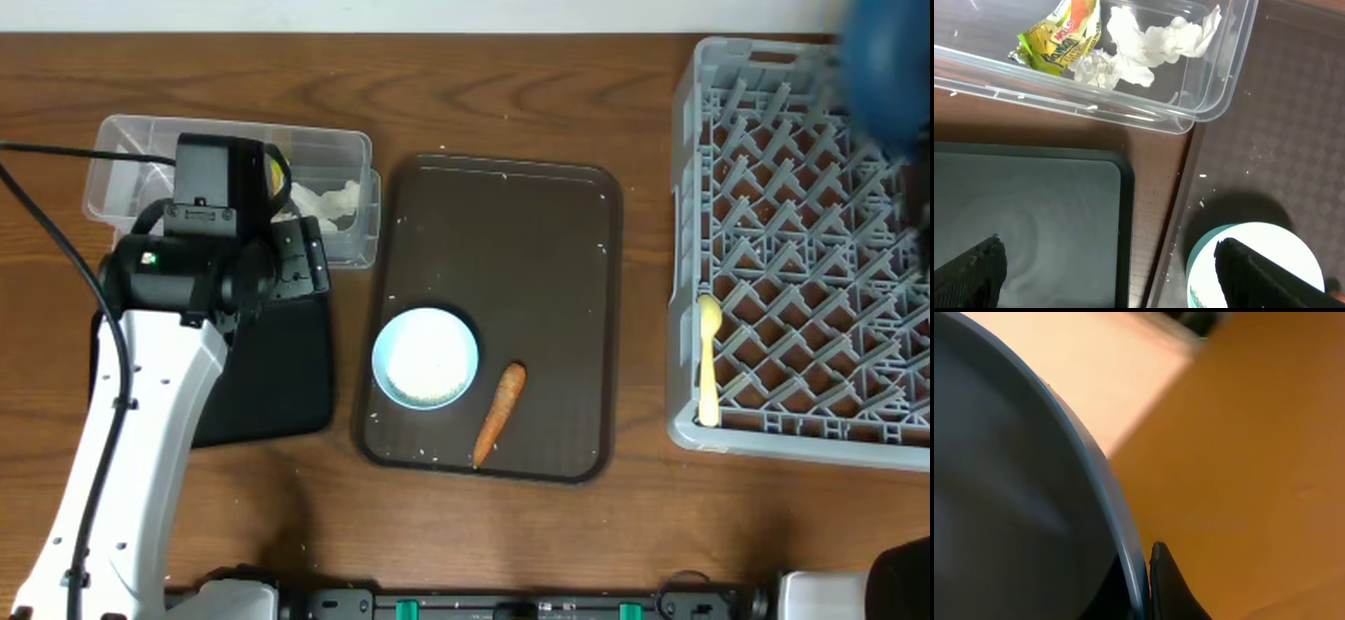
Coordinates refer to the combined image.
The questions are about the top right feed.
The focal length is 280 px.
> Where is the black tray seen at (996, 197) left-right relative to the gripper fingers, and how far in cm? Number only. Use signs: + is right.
-11.5
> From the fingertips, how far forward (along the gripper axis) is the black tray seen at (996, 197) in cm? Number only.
16.4
